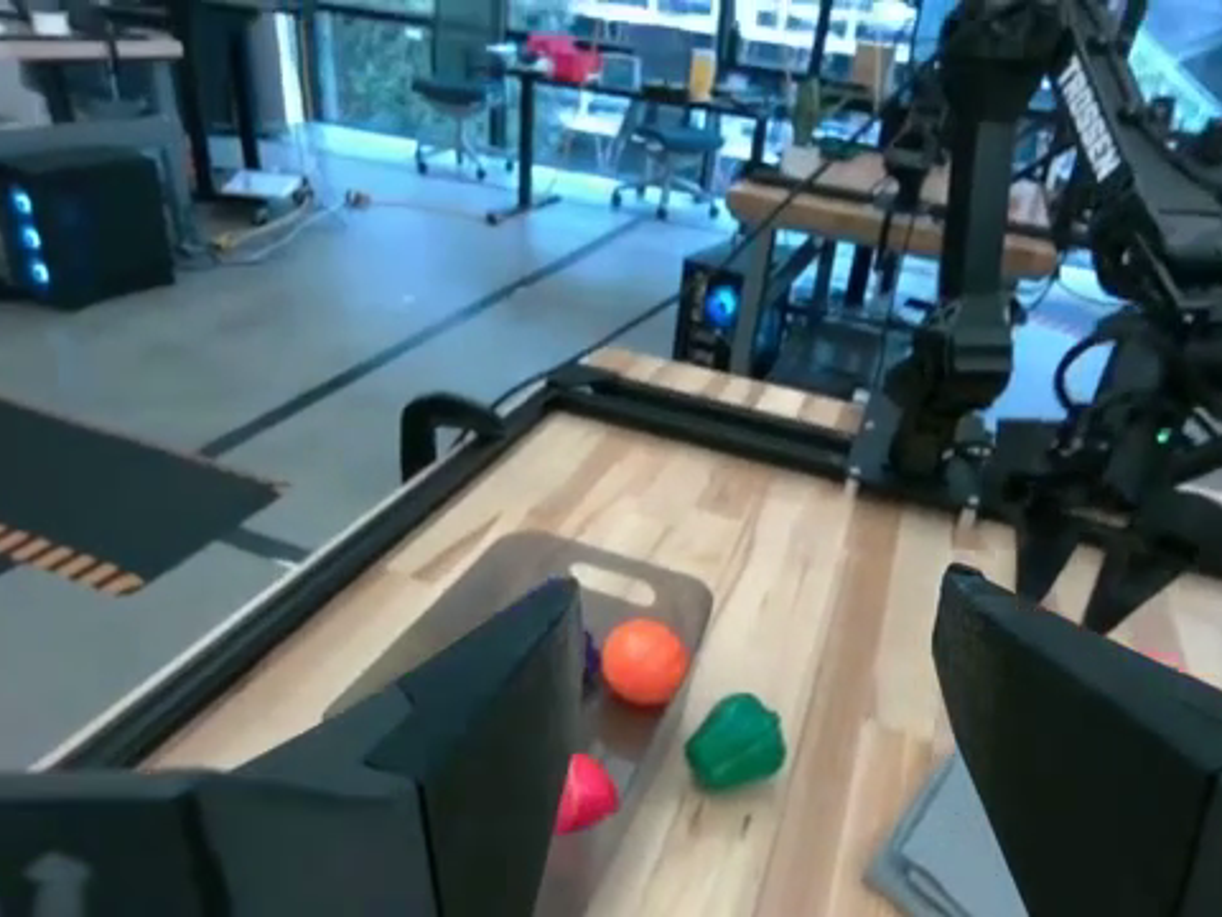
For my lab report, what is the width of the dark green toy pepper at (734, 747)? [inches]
Close to 2.1 in.
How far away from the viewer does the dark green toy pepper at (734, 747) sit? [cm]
Close to 44.4 cm.
